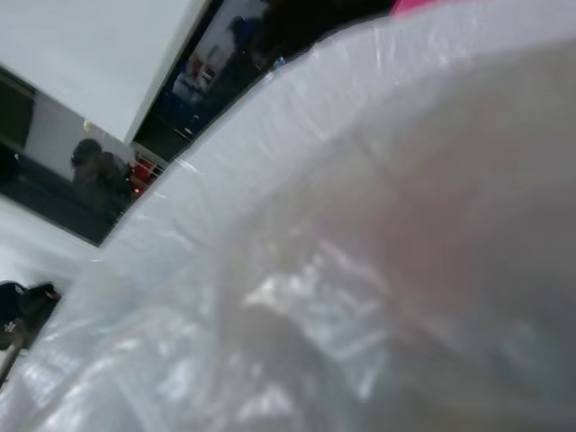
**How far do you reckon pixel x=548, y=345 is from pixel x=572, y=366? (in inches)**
0.9 in

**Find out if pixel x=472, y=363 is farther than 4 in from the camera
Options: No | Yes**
Yes

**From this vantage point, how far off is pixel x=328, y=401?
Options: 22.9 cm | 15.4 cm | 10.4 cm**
15.4 cm

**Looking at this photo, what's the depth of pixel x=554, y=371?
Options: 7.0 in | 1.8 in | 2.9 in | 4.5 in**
4.5 in

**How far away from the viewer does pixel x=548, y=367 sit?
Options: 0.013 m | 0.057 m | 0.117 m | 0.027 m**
0.117 m

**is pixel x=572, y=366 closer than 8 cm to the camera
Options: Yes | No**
No

